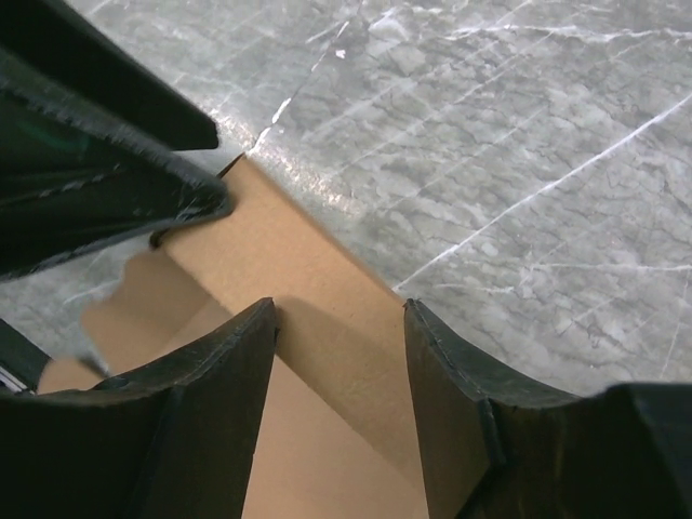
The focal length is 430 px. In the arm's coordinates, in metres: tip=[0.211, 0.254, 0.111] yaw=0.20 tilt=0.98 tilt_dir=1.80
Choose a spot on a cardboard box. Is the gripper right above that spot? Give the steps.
Cardboard box: pixel (337, 456)
Where the gripper would land: (339, 309)
Error right in the picture ~ -0.010 m
Error up in the picture ~ -0.086 m
Picture right, in the arm's axes = (cos(yaw), sin(yaw)) = (cos(0.20), sin(0.20)) = (0.980, 0.199)
Picture up, in the arm's axes = (-sin(yaw), cos(yaw)) = (-0.199, 0.980)
Move = error right * picture right + error up * picture up = -0.010 * (0.980, 0.199) + (-0.086) * (-0.199, 0.980) = (0.007, -0.086) m
Target = tip + move = (0.211, 0.254) + (0.007, -0.086) = (0.218, 0.168) m
Distance to move = sqrt(0.007**2 + (-0.086)**2) = 0.086 m
Lined up (within 0.02 m)? 0.086 >= 0.02, so no
